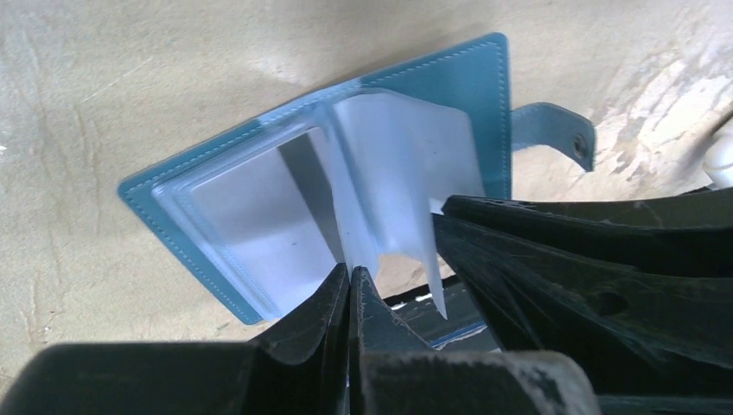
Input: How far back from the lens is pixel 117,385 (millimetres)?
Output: about 30 millimetres
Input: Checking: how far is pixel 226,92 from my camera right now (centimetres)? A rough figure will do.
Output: about 13 centimetres
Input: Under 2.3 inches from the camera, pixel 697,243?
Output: no
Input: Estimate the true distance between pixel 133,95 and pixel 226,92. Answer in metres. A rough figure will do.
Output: about 0.03 metres
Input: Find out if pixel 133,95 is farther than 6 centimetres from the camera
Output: yes
